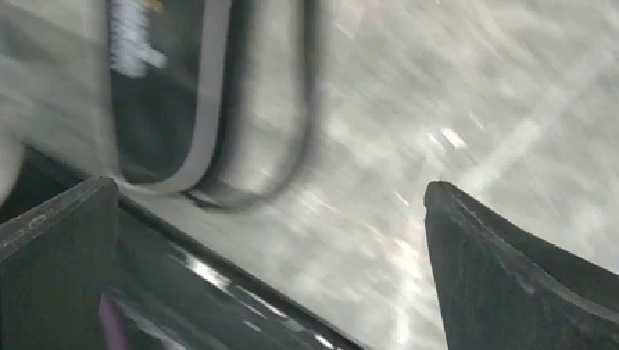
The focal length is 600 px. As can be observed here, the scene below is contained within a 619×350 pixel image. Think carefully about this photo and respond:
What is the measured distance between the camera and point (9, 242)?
98mm

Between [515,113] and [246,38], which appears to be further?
[246,38]

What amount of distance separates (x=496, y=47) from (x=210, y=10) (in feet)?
0.593

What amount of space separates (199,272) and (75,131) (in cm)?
15.9

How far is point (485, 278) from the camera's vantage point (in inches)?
4.05

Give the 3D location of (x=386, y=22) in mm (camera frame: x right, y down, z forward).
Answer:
(45, -89, 348)

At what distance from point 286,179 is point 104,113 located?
0.160 metres

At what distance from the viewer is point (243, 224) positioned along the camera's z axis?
405mm

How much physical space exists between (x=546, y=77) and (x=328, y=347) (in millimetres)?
203

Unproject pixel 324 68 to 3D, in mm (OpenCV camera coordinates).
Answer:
(9, -66, 369)

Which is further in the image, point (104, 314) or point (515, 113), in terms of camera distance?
point (104, 314)

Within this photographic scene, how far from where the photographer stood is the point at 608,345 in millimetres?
64

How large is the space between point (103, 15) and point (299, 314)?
0.257m

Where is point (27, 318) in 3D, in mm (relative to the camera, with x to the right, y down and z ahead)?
(-46, 23, 98)

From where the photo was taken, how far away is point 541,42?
1.017 ft

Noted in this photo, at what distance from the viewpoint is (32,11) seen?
49.3 cm

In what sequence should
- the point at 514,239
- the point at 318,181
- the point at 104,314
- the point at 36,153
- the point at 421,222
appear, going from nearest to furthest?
the point at 514,239 < the point at 421,222 < the point at 318,181 < the point at 104,314 < the point at 36,153

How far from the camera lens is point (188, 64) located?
395mm

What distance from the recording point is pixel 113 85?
0.431 m

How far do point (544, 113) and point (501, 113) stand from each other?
0.070 feet

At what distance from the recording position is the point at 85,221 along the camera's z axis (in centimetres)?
12.4

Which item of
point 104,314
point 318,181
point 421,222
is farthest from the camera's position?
point 104,314
